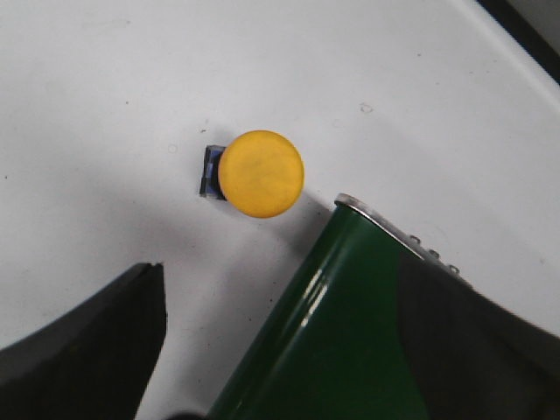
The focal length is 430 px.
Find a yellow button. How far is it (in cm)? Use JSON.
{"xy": [261, 165], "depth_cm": 18.4}
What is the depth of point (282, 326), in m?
0.196
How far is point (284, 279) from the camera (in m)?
0.265
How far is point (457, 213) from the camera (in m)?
0.303
